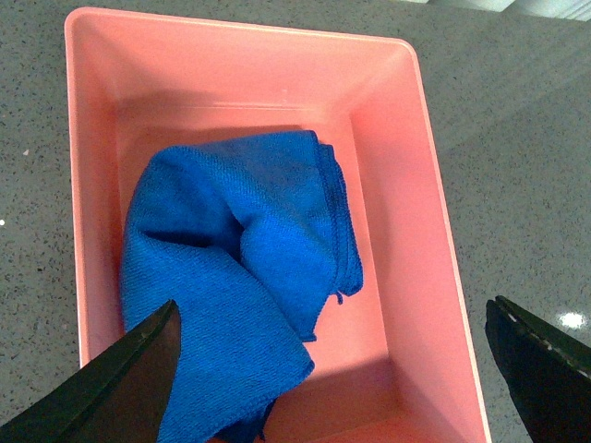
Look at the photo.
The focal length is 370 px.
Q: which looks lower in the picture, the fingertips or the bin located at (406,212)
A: The fingertips are lower in the picture.
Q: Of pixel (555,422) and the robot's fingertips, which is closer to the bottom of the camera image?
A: Pixel (555,422) is nearer the bottom of the camera image than the robot's fingertips.
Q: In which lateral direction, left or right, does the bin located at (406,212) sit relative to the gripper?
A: Right, judging by the image.
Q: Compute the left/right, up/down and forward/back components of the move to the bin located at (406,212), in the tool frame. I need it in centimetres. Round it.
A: In the tool frame, the offset from the fingertips to the bin located at (406,212) is 9 centimetres to the right, 8 centimetres down and 20 centimetres forward.
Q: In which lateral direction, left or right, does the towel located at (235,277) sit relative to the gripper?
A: Left, judging by the image.
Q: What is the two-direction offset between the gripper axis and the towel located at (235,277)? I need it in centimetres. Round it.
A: You'd move 5 centimetres to the left and 9 centimetres down.
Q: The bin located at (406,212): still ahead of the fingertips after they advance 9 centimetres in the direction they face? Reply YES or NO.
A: YES
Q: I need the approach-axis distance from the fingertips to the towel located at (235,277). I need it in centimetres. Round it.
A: Looks like 13 centimetres.
